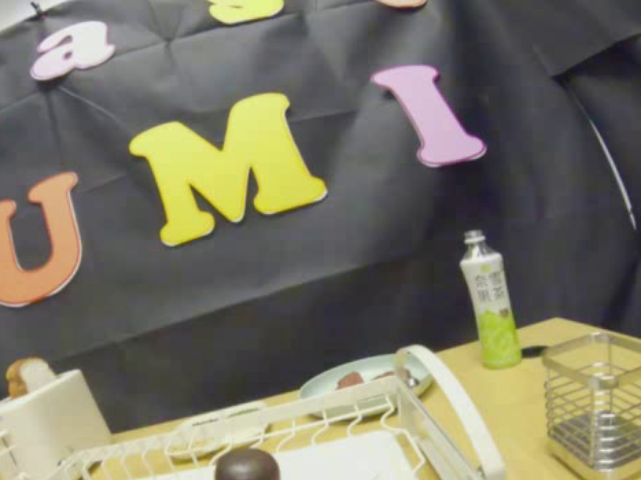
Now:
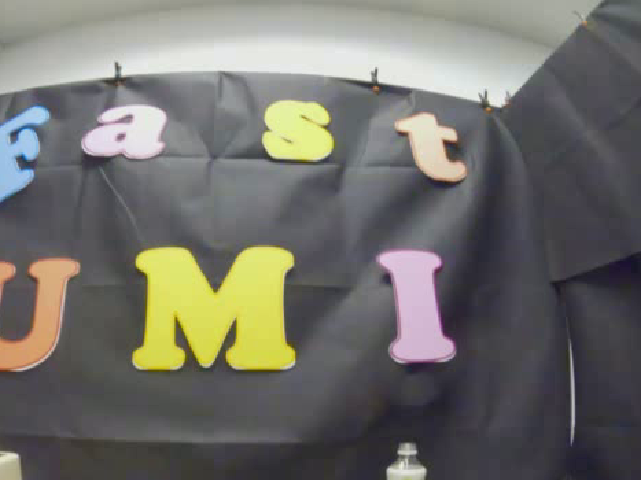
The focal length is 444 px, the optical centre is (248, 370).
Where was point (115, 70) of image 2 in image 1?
[35, 9]
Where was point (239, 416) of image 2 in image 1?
[289, 259]
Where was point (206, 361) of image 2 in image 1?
[236, 215]
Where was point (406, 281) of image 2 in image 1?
[410, 93]
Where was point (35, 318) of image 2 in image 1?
[51, 238]
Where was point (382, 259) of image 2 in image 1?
[377, 79]
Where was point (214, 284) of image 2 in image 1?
[217, 143]
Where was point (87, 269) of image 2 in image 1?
[84, 175]
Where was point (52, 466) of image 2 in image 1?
[120, 373]
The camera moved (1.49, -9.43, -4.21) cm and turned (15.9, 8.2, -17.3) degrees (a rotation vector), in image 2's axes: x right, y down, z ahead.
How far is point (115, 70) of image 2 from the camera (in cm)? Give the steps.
In image 1: (35, 9)
Lens distortion: too large to triangulate
Depth ≈ 96.4 cm
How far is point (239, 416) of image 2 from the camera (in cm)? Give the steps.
In image 1: (289, 259)
Lens distortion: too large to triangulate
Depth ≈ 91.7 cm
